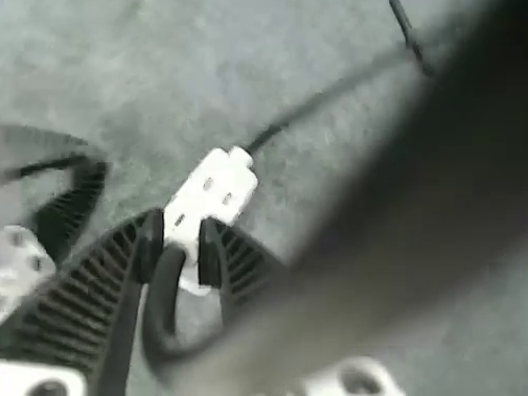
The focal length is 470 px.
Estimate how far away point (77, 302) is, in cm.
9.0
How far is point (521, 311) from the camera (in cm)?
24.9
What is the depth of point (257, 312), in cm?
9.0
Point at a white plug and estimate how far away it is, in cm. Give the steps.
Pixel: (217, 189)
Endpoints: (185, 181), (234, 222)
Size in the image = sqrt((234 - 185)**2 + (222 - 181)**2) = 64 px
True size ~ 3.1 cm
Depth = focal length * true size / size in the image = 470 * 3.1 / 64 = 22.8 cm
